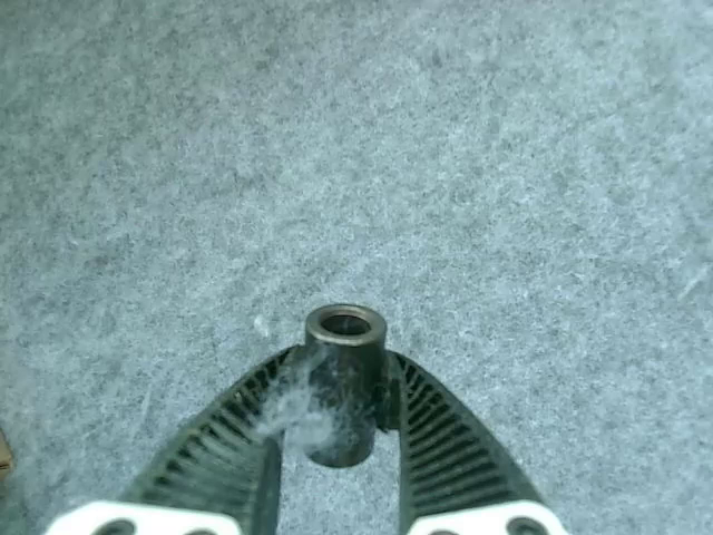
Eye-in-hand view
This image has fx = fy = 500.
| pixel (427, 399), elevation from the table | 78 millimeters |
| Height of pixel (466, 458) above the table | 91 millimeters |
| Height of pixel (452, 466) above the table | 92 millimeters |
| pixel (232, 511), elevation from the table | 108 millimeters |
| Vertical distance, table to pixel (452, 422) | 82 millimeters |
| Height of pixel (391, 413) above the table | 74 millimeters |
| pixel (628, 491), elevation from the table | 0 millimeters |
